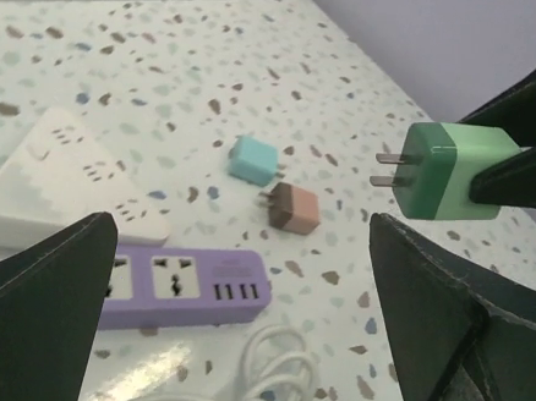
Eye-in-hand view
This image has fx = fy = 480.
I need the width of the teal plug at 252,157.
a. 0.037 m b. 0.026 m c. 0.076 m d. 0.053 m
d. 0.053 m
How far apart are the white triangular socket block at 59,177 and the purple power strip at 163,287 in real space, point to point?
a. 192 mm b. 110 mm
b. 110 mm
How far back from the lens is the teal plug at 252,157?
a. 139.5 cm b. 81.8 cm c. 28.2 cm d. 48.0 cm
d. 48.0 cm
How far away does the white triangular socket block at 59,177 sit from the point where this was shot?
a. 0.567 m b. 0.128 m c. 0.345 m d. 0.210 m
c. 0.345 m
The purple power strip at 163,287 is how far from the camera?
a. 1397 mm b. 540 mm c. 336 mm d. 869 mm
c. 336 mm
